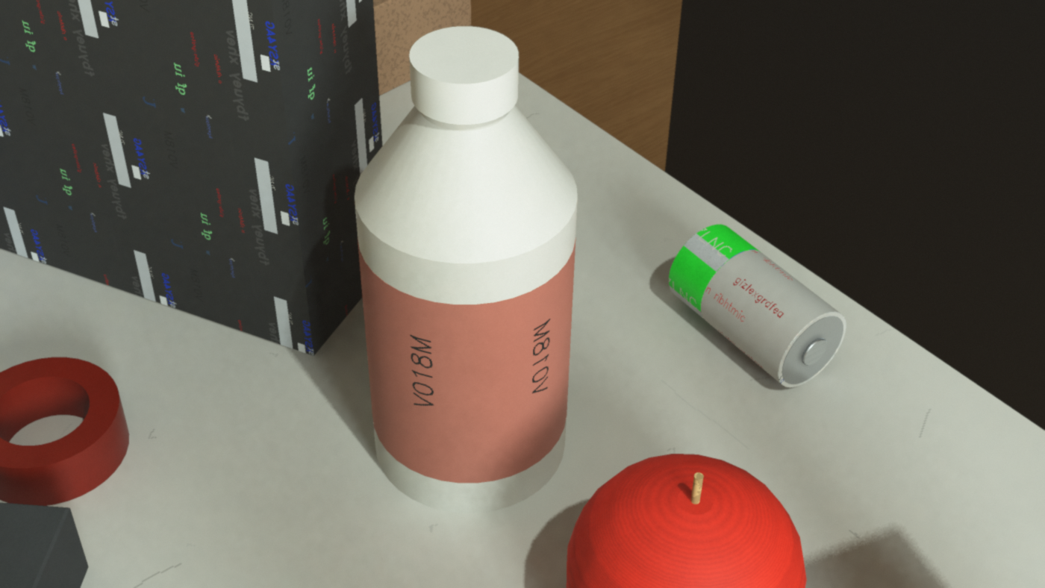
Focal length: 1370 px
Prompt: What's farther from the viewpoint: the spot at pixel <300, 338> or the spot at pixel <254, 68>?
Response: spot at pixel <300, 338>

Prompt: Which is closest to the camera between the battery at <757, 305> and the bottle at <467, 283>?
Response: bottle

Prompt: Where along the depth axis is the spot at pixel <179, 219>, counting from the camera (millimetres)? Just the number.
Response: 493

Prompt: How far is the spot at pixel <771, 481> from where the picture was taken (millimetres)? Just the number.
Response: 467

Prompt: how far behind the spot at pixel <228, 63>, depth-wise, is the spot at pixel <922, 104> (millimetres)? Just the number.
Response: 329

Prompt: Checking: how far is the spot at pixel <922, 104> from the battery at <757, 305> (millimetres)? Just the number.
Response: 325

Prompt: Report the depth value at the spot at pixel <554, 302>. Report lengths in millimetres. Just the number.
Response: 411

